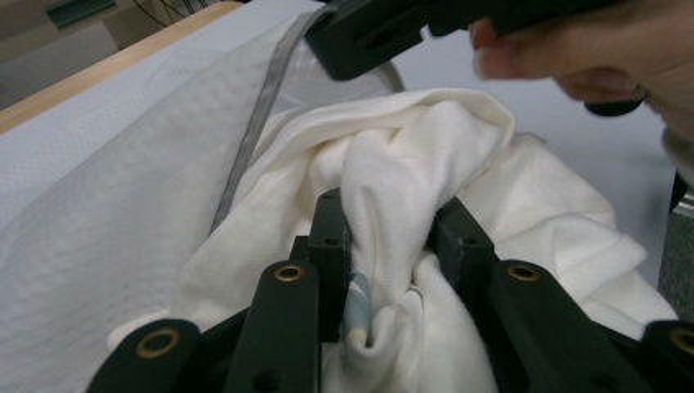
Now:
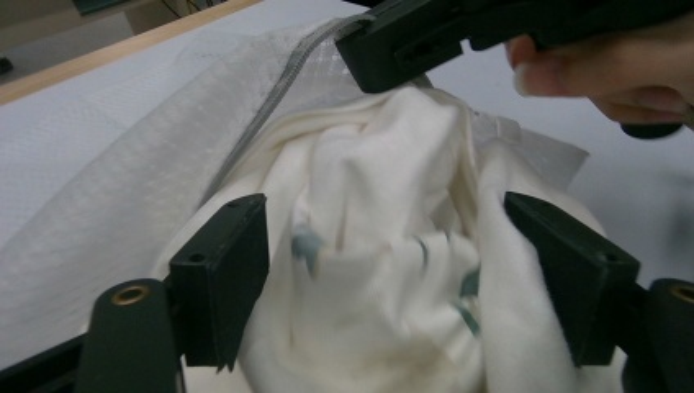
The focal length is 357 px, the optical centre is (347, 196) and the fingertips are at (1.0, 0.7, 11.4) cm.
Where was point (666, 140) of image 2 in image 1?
[627, 116]
